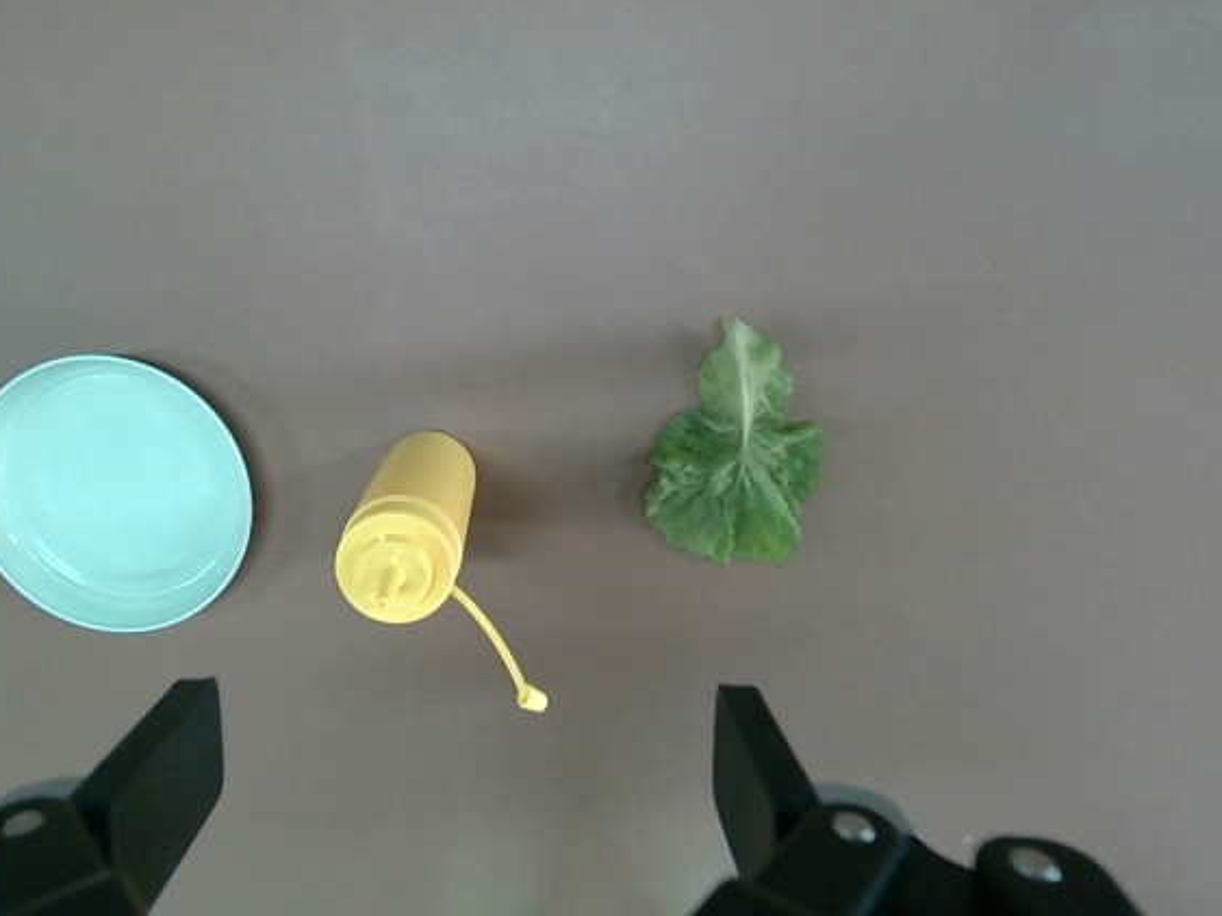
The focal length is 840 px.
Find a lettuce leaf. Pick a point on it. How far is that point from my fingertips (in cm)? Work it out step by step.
Where the fingertips would meet: pixel (477, 704), depth ≈ 16.4 cm
Lettuce leaf: pixel (734, 461), depth ≈ 56.2 cm
Ahead = object depth − fingertip depth = 56.2 − 16.4 = 39.8 cm
Right of the fingertips ≈ 14.6 cm
Down from the fingertips ≈ -1.8 cm
Straight-line distance = √(ahead² + right² + down²) = √(39.8² + 14.6² + (-1.8)²) = 42.4 cm
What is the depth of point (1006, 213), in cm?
53.9
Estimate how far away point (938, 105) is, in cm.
52.6
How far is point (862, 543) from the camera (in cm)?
59.0
